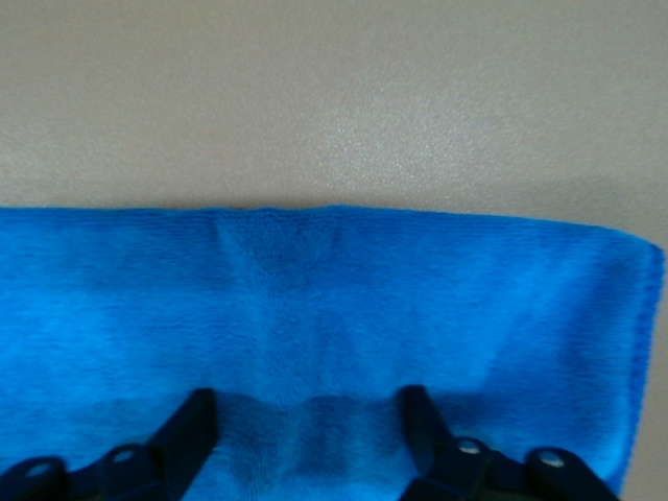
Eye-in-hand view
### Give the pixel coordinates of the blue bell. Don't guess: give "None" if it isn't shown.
None

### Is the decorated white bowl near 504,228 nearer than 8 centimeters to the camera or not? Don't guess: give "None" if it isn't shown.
None

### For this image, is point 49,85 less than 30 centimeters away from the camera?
yes

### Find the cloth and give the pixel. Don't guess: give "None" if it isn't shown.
313,293

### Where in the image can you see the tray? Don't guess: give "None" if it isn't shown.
None

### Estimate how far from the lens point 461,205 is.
13.9 centimeters

